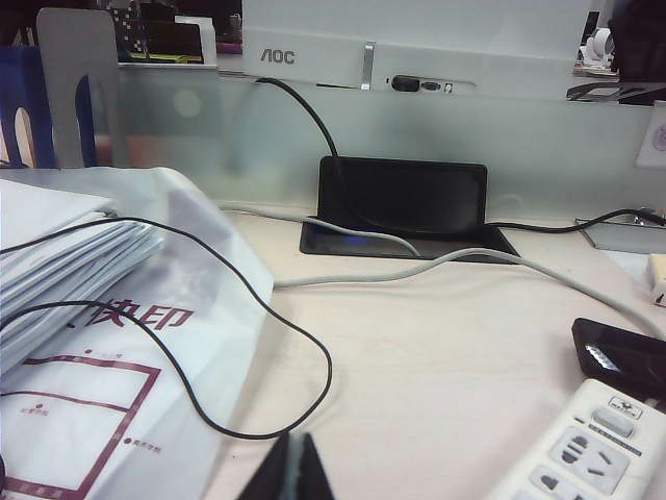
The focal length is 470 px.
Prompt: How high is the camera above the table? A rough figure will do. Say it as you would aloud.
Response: Ten inches

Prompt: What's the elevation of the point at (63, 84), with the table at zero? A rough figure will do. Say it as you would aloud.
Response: Seven inches

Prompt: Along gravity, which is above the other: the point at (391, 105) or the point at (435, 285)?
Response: The point at (391, 105)

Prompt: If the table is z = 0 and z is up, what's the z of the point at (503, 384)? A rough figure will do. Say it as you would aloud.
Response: Zero inches

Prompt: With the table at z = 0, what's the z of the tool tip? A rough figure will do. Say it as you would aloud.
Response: Seven inches

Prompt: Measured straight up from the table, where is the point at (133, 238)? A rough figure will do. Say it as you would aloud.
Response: Three inches

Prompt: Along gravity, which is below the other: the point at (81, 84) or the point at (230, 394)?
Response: The point at (230, 394)

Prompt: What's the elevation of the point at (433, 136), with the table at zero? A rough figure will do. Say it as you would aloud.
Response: Four inches

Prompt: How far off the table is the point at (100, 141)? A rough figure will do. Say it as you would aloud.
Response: Three inches

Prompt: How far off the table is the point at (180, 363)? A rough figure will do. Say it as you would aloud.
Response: One inch

